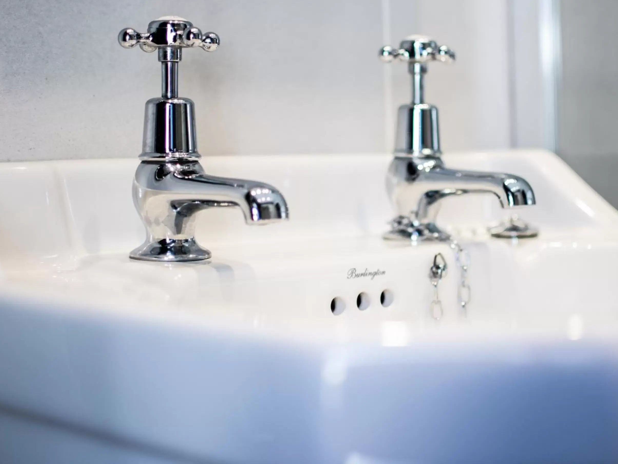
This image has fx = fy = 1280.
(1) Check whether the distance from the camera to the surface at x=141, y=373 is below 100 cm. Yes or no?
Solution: Yes.
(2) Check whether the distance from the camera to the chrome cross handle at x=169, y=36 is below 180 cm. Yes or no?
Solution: Yes.
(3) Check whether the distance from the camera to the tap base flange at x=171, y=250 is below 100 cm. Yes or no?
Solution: Yes.
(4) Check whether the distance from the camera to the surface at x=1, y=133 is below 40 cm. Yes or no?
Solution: No.
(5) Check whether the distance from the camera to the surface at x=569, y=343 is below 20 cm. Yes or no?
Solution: No.
